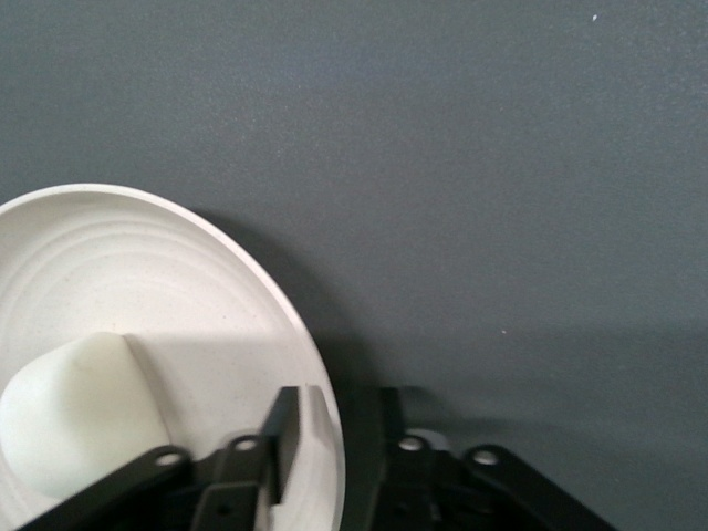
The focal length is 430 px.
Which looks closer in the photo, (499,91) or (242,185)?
(499,91)

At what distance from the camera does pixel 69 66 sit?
0.18 meters

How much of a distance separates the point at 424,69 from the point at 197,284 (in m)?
0.12

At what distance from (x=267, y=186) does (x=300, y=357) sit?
0.07 metres

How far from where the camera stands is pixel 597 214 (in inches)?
5.69

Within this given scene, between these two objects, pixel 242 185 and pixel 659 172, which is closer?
pixel 659 172

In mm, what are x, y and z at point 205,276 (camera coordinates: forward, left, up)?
(170, 61, -4)

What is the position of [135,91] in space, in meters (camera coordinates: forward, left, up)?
(0.175, 0.091, 0.072)

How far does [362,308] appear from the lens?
16.5 cm

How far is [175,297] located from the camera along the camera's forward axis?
0.17 metres

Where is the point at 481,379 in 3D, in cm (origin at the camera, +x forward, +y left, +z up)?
(15.8, -4.6, -4.2)

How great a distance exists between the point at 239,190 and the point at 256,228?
0.02 metres

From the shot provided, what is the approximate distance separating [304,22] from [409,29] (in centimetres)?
3.9

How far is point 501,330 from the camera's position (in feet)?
0.51

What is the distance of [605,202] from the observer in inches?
5.66

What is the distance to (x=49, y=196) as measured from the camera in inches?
6.21

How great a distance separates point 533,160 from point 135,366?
17.4cm

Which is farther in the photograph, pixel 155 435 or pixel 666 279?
pixel 155 435

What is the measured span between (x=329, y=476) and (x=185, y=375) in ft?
0.24

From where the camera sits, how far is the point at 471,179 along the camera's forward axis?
0.498ft

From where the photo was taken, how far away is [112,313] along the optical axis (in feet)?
0.59
